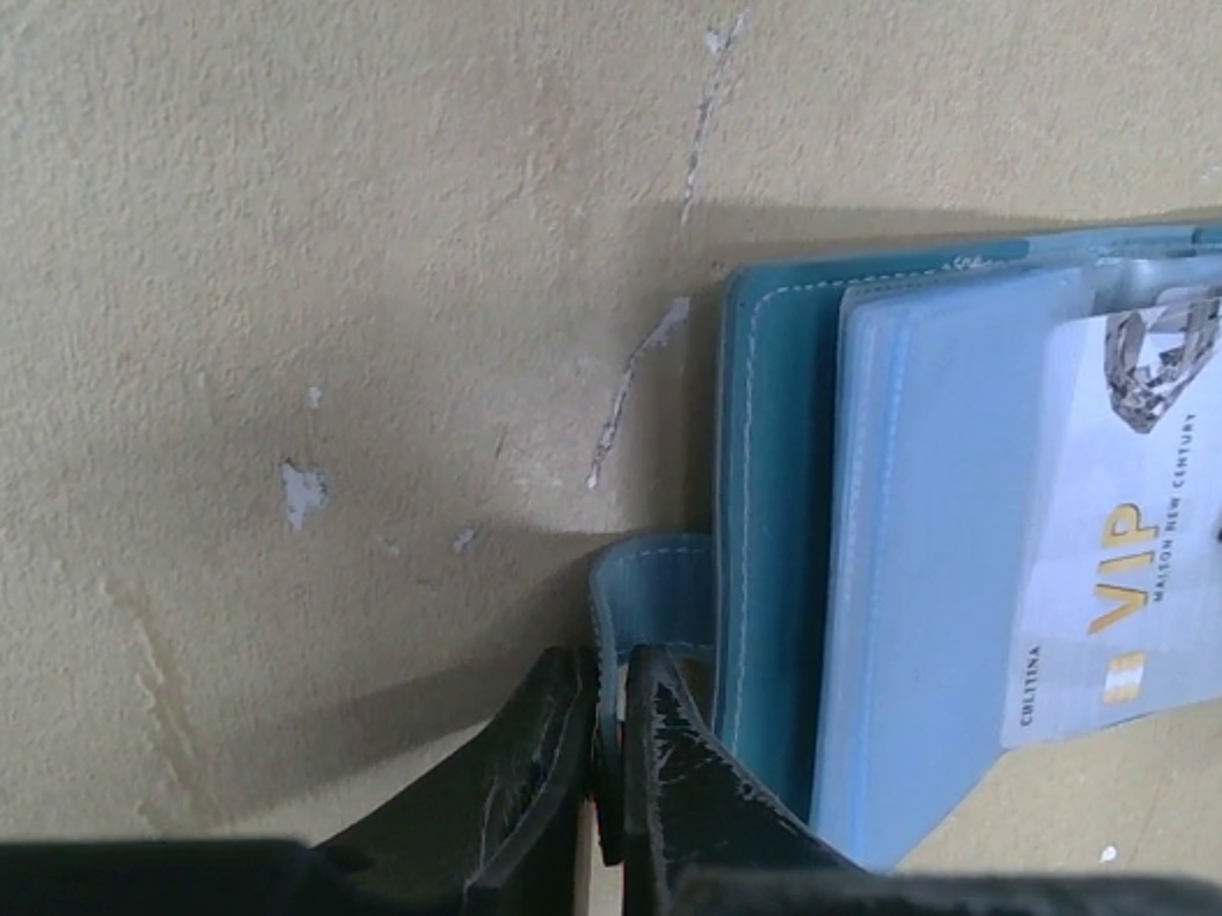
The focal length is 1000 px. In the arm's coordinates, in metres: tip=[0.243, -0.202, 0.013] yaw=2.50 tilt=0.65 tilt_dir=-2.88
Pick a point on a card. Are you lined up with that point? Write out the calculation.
Card: pixel (1172, 376)
Spot straight below the gripper: (596, 651)
Offset right in the picture ≈ 0.100 m
Offset up in the picture ≈ 0.038 m
Picture right, in the arm's axes = (cos(yaw), sin(yaw)) = (cos(2.50), sin(2.50)) = (-0.801, 0.598)
Picture up, in the arm's axes = (-sin(yaw), cos(yaw)) = (-0.598, -0.801)
Move = offset right × picture right + offset up × picture up = 0.100 × (-0.801, 0.598) + 0.038 × (-0.598, -0.801) = (-0.103, 0.029) m
Goal = tip + move = (0.243, -0.202) + (-0.103, 0.029) = (0.140, -0.173) m
Distance to move = √((-0.103)² + 0.029²) = 0.107 m
Lined up (within 0.02 m)? 0.107 ≥ 0.02, so no
